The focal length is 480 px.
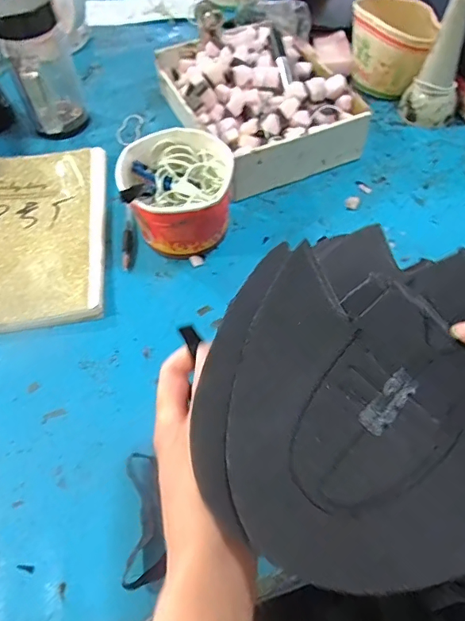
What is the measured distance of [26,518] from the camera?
1.230 ft

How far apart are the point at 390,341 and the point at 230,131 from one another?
0.377 meters

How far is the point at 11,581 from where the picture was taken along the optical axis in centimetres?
35.1

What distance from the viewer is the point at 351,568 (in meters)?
0.230

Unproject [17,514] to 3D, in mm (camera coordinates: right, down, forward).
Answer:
(-170, 162, 377)

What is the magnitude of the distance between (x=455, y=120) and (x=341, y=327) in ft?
1.535

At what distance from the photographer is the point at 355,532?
0.238 meters

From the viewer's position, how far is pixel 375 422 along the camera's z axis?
0.879ft

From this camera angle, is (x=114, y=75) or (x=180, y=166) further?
(x=114, y=75)

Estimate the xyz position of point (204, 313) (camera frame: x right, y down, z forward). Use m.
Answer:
(-0.028, 0.003, 0.472)

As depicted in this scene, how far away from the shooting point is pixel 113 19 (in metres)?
0.851

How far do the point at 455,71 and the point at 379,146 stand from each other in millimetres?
123

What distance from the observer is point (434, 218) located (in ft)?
1.731

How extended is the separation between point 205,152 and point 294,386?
31.9cm

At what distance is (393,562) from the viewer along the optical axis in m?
0.232

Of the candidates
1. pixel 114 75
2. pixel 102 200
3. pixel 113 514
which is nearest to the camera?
pixel 113 514

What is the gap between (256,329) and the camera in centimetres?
28.6

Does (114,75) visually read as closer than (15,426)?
No

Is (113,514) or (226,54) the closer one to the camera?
(113,514)

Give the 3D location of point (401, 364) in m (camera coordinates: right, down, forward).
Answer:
(0.102, 0.033, 0.288)

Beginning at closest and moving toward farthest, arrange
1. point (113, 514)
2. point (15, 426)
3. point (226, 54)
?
point (113, 514)
point (15, 426)
point (226, 54)

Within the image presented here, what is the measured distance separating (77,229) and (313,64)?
366 mm

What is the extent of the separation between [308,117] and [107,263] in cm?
29.2
